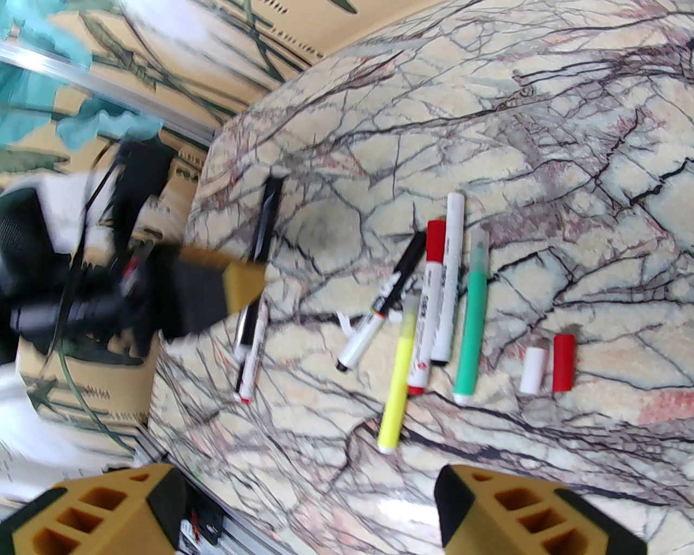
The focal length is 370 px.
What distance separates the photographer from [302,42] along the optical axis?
53.3cm

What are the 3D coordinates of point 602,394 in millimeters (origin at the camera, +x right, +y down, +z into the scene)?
(190, 75, 170)

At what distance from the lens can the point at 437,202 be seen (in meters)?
0.312

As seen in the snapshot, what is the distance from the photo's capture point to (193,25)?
0.501 m

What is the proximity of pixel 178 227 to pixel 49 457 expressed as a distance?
2.079 feet

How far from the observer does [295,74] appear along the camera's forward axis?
2.035 ft

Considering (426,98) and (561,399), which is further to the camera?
(426,98)

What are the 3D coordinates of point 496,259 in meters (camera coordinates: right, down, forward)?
(0.143, -0.017, 0.257)

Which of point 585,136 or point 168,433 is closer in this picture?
point 585,136

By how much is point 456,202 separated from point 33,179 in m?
0.785

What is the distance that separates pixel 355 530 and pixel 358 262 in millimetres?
265

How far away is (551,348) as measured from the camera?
208mm

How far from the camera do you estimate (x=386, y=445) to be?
269 millimetres

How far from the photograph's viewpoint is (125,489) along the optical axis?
2.58 inches

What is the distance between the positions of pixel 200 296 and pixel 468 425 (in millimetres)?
213

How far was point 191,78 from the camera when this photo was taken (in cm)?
65.3

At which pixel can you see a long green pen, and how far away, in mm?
(470, 330), 247 mm

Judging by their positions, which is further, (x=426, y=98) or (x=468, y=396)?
(x=426, y=98)
